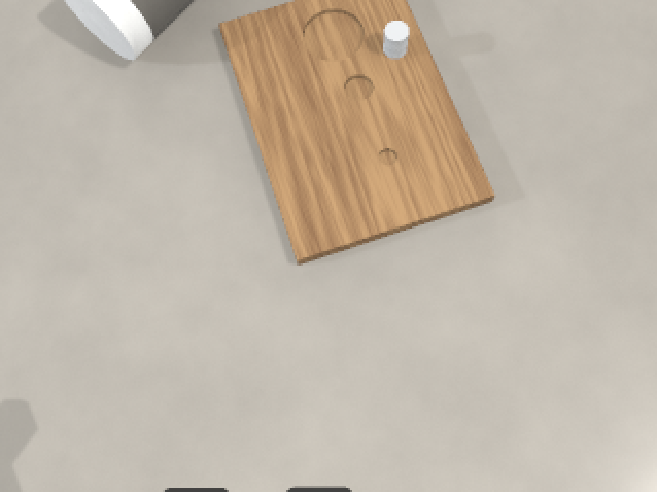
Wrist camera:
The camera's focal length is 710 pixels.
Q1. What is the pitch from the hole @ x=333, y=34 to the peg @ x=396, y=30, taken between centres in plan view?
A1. 4 cm

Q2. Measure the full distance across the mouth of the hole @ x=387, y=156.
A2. 1 cm

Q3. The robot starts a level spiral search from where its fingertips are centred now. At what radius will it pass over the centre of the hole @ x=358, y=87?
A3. 21 cm

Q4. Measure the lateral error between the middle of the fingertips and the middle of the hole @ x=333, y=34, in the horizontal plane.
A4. 25 cm

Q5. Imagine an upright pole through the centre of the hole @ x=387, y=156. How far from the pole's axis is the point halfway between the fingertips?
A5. 17 cm

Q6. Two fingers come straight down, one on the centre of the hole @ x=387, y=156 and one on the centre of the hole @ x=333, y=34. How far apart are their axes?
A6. 8 cm

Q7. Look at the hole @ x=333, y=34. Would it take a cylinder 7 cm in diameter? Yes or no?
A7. No

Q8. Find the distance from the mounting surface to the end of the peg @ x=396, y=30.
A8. 2 cm

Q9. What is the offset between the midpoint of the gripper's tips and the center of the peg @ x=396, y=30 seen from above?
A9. 24 cm

